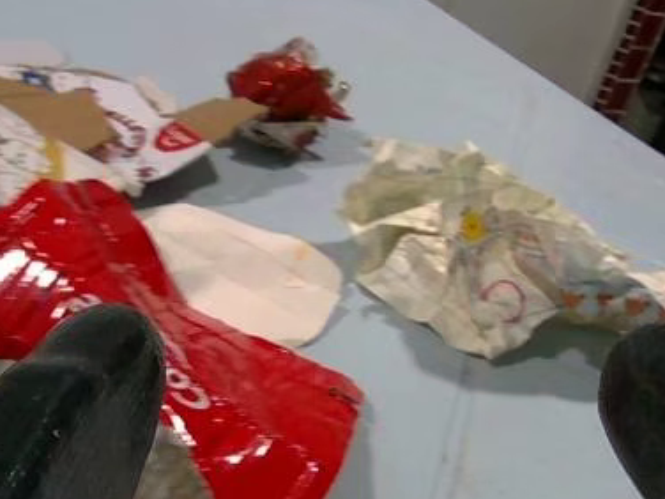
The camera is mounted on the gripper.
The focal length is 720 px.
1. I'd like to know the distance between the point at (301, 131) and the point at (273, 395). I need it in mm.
Somewhere around 177 mm.
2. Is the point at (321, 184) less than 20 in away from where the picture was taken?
yes
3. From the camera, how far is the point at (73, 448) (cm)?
It's 6.8 cm away.
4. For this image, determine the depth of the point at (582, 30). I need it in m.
The camera is 1.047 m from the point at (582, 30).
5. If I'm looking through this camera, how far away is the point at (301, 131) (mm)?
Close to 340 mm.
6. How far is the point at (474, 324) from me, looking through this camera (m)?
0.253 m from the camera.
